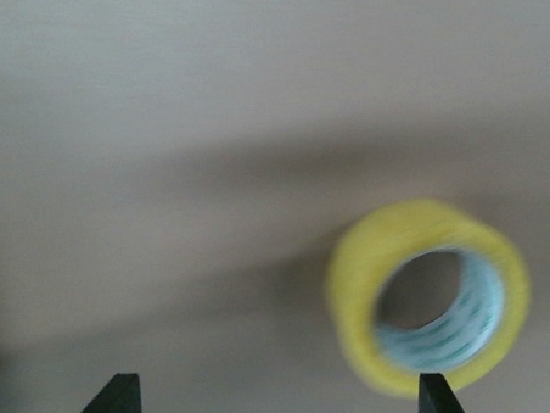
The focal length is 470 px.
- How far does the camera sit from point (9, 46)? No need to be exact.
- Roughly 0.25 m
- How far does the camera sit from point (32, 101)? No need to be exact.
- Roughly 0.26 m
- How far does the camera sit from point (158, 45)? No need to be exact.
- Roughly 0.25 m
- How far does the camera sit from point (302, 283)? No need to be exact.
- Roughly 0.30 m
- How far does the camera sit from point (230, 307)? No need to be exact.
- Roughly 0.30 m
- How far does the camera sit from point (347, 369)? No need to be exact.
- Roughly 0.31 m
